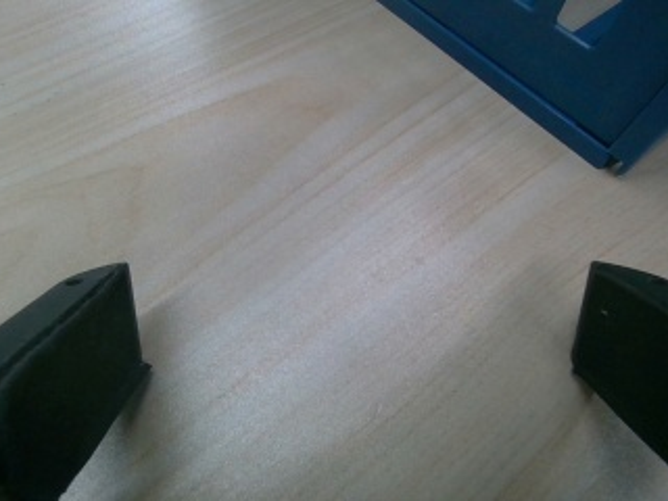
<question>For this image, determine the depth of the point at 124,366. I need it in millimetres. Roughly is fine. Digits only.</question>
<answer>81</answer>
<question>For this image, determine the depth of the point at 341,293. I need it in millimetres. Roughly is fine. Digits only.</question>
<answer>109</answer>
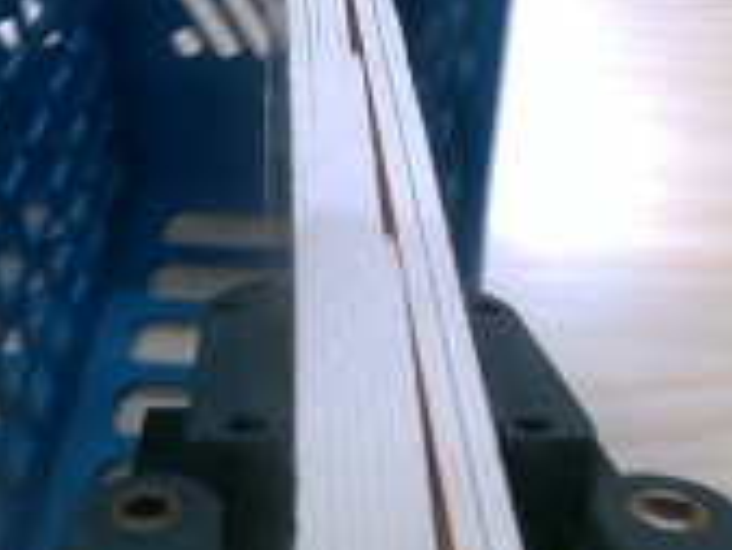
<question>For this image, determine the depth of the point at 729,526. I need it in millimetres. Roughly is fine. Digits only.</question>
<answer>72</answer>
<question>For this image, determine the depth of the point at 162,482. I need it in millimetres. Roughly is fine. Digits only.</question>
<answer>73</answer>
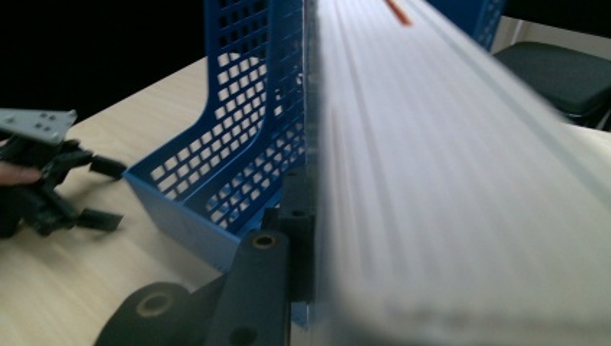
<question>For this image, determine the depth of the point at 92,273. I need it in millimetres. Roughly is fine. Digits only.</question>
<answer>321</answer>
<question>For this image, determine the depth of the point at 90,131. I need it in millimetres. Roughly is fine. Digits only.</question>
<answer>530</answer>
